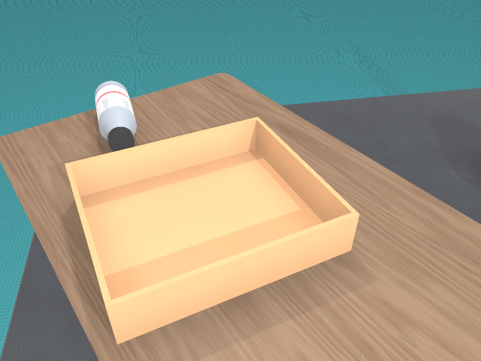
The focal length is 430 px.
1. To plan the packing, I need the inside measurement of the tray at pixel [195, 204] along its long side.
~21 centimeters.
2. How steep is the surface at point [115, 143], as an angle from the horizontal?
~90 deg.
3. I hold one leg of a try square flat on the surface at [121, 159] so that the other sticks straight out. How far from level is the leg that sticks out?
~0 deg.
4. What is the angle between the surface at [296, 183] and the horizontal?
~90 deg.
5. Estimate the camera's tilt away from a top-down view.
~52 deg.
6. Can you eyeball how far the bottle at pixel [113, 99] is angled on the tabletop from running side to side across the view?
~71 deg.
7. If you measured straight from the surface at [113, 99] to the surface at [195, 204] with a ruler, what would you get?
~20 centimeters.
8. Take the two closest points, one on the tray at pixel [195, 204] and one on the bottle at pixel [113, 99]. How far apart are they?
~5 centimeters.
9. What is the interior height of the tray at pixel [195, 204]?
~4 centimeters.
